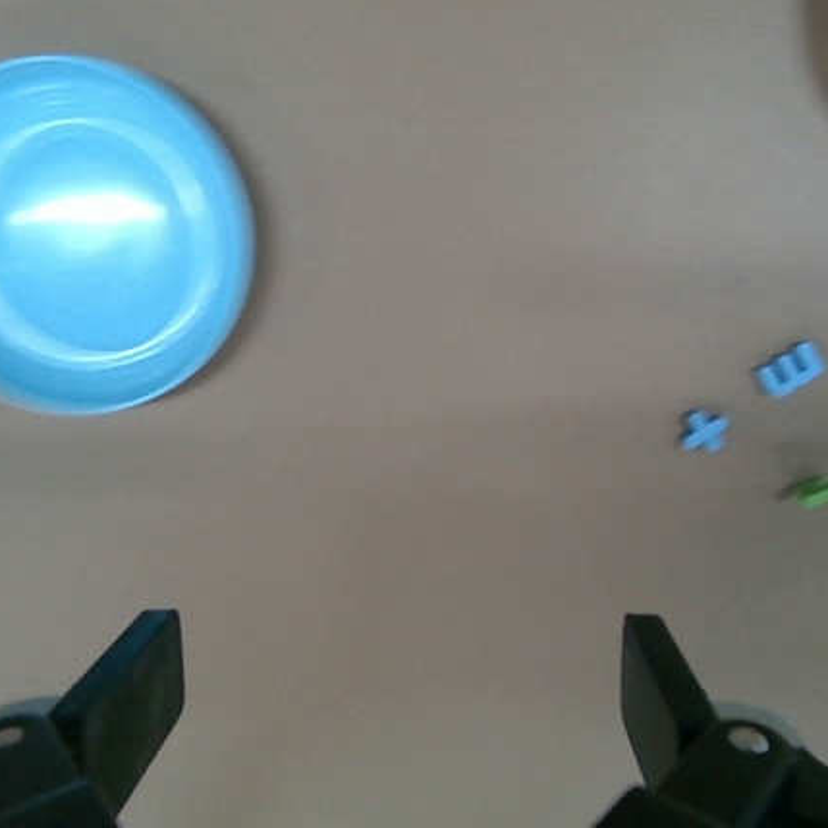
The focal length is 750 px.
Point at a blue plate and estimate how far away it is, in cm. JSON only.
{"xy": [66, 220], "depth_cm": 43.5}
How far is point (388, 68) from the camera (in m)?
0.432
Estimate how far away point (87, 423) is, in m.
0.463
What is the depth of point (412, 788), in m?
0.522
